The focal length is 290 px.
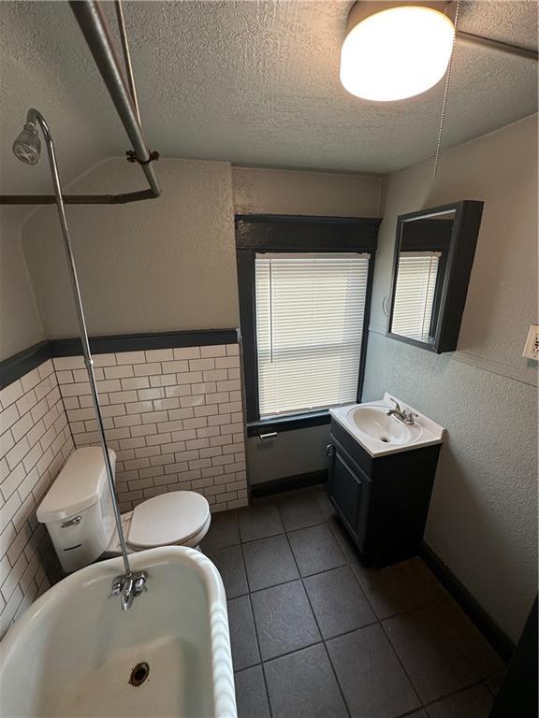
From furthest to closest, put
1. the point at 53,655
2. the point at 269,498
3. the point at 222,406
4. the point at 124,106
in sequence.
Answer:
the point at 269,498 > the point at 222,406 > the point at 53,655 > the point at 124,106

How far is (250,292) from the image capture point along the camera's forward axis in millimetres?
1846

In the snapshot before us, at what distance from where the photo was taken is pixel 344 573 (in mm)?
1679

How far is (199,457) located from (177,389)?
51 centimetres

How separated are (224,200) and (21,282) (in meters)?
1.08

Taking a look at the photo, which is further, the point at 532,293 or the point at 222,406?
the point at 222,406

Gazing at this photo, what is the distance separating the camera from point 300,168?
171 cm

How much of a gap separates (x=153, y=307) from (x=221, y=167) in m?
0.84

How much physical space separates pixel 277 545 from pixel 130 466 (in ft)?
3.49

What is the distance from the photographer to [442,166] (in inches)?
56.7

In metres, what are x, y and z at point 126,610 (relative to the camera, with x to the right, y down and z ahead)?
(-0.57, 1.00, 1.15)

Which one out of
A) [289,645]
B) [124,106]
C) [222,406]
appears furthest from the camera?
[222,406]

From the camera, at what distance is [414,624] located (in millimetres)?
1435

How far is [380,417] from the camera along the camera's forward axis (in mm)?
1858

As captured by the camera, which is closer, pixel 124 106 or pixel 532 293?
pixel 124 106

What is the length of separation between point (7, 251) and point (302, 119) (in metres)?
1.39

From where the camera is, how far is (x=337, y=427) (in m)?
1.83

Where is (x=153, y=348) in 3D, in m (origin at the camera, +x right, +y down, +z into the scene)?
(-0.66, -0.06, 1.66)

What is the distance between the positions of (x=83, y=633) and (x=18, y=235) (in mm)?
1747

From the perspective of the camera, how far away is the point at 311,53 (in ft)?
2.56

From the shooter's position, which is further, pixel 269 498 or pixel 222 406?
pixel 269 498

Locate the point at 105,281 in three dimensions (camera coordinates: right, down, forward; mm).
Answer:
(-877, -412, 1548)

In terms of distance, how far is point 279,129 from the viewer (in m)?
1.20
